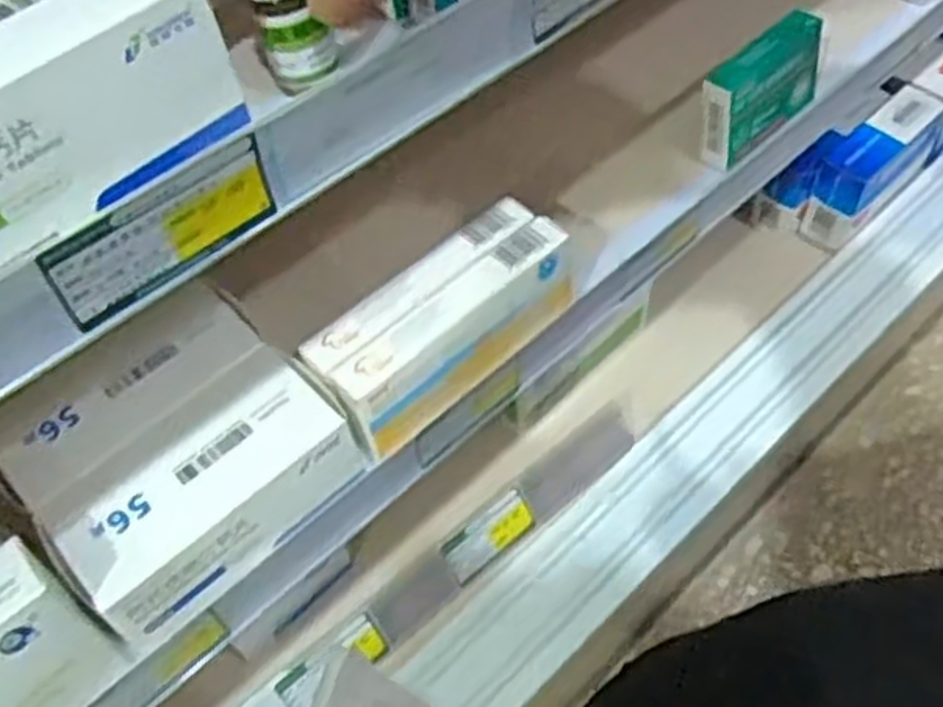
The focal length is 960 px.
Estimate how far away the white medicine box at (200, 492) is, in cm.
43.0
